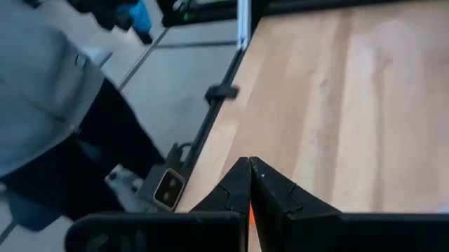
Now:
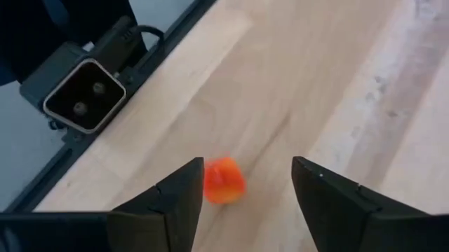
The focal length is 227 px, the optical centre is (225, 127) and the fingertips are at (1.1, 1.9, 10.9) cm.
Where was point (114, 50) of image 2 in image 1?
[174, 161]
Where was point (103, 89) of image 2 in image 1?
[174, 182]
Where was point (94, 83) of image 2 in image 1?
[170, 180]
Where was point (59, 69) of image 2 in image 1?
[156, 178]
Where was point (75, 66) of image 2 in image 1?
[163, 174]
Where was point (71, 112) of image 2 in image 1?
[163, 199]
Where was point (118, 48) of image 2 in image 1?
[176, 159]
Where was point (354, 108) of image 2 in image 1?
[307, 149]
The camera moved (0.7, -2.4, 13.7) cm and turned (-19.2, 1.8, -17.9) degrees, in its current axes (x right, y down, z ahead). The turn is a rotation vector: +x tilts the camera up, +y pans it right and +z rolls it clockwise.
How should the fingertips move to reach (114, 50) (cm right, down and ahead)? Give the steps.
In image 1: (174, 161)
Lens distortion: small
Corrected for the turn = (174, 161) rotated by (19.2, -1.8, 17.9) degrees = (169, 66)
Disparity in x = 169 - 114 = 55 px
Pixels from centre = 169 - 225 = -56 px
Depth = (focal length · move right - pixels from centre · move ahead) / disparity = (227 · 0.7 - (-56) · 13.7) / 55 = (158.9 - (-767.2)) / 55 = 926.1 / 55 = 16.8 cm
Right of the camera = (x - centre x) · depth / focal length = (114 - 225) · 16.8 / 227 = -8.2 cm
Down from the camera = (y - centre y) · depth / focal length = (50 - 127) · 16.8 / 227 = -5.7 cm
Offset = (right, down, depth) - fingertips = (-8.2, -5.7, 16.8) - (1.1, 1.9, 10.9) = (-9.3, -7.6, 5.9) cm
If I closed now, would that point be between the fingertips? no
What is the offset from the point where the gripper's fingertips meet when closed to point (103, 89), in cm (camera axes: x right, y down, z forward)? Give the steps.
In image 1: (174, 182)
Lens distortion: small
Corrected for the turn = (174, 182) rotated by (19.2, -1.8, 17.9) degrees = (165, 87)
Disparity in x = 165 - 103 = 62 px
Pixels from centre = 165 - 225 = -60 px
Depth = (focal length · move right - pixels from centre · move ahead) / disparity = (227 · 0.7 - (-60) · 13.7) / 62 = (158.9 - (-822)) / 62 = 980.9 / 62 = 15.8 cm
Right of the camera = (x - centre x) · depth / focal length = (103 - 225) · 15.8 / 227 = -8.5 cm
Down from the camera = (y - centre y) · depth / focal length = (89 - 127) · 15.8 / 227 = -2.6 cm
Offset = (right, down, depth) - fingertips = (-8.5, -2.6, 15.8) - (1.1, 1.9, 10.9) = (-9.6, -4.5, 4.9) cm
If I closed now, would that point be between the fingertips? no
